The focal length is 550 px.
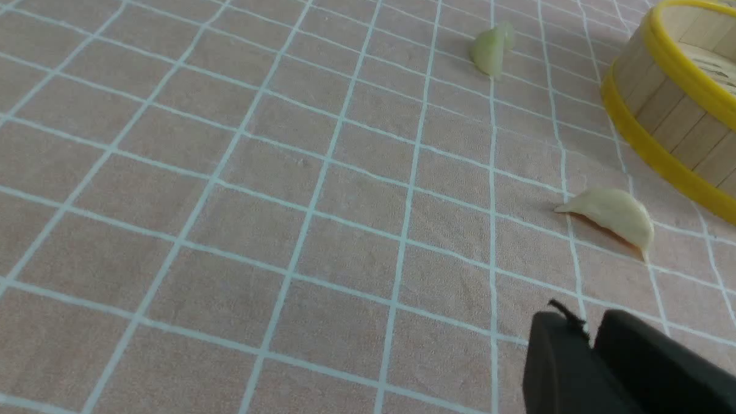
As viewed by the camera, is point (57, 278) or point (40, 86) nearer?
point (57, 278)

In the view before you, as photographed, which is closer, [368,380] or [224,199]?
[368,380]

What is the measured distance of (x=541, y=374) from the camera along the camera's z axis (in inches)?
4.03

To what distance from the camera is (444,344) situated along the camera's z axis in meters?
0.235

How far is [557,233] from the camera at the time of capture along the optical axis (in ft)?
1.008

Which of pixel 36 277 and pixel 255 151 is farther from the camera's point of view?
pixel 255 151

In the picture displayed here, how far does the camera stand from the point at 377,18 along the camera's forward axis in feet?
1.368

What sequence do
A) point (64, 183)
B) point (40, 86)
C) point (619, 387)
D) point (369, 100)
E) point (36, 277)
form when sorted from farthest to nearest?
point (369, 100)
point (40, 86)
point (64, 183)
point (36, 277)
point (619, 387)

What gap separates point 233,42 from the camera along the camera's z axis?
342 millimetres

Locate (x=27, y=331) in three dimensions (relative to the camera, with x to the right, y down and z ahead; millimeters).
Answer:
(-117, 43, 190)

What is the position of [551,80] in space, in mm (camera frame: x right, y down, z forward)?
(143, -99, 431)

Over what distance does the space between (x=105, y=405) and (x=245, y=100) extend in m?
0.179

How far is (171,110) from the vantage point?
0.937 ft

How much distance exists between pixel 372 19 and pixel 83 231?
0.271m

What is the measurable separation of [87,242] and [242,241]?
6.0 centimetres

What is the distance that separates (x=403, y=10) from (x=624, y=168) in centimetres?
20.6

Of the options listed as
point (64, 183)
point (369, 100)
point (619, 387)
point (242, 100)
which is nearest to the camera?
point (619, 387)

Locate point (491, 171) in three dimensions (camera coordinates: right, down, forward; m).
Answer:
(0.073, -0.021, 0.328)

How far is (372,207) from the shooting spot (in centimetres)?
27.9

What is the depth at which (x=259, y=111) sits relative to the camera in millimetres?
305

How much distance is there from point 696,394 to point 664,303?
23.7 centimetres

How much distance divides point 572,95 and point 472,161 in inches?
5.71

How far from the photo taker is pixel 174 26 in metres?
0.336
